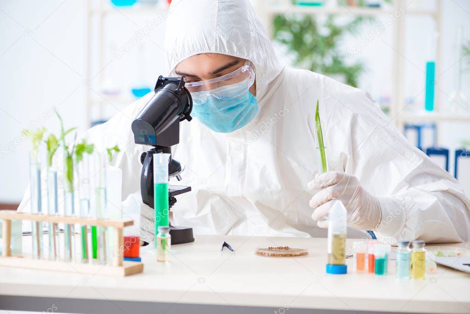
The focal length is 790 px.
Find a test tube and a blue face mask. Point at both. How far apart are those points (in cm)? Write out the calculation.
Test tube: pixel (101, 208), depth ≈ 120.1 cm
Blue face mask: pixel (225, 107), depth ≈ 163.2 cm
Offset across the image ≈ 25.9 cm
Depth offset = 163.2 - 120.1 = 43.1 cm
Distance = √(offset across the image² + depth offset²) = √(25.9² + 43.1²) = 50.3 cm
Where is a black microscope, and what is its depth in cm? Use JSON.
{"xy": [162, 141], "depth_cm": 138.7}
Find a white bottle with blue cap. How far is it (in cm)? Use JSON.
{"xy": [337, 239], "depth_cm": 121.3}
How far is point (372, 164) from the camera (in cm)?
159.0
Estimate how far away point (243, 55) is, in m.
1.63
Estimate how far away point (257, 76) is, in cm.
167.5
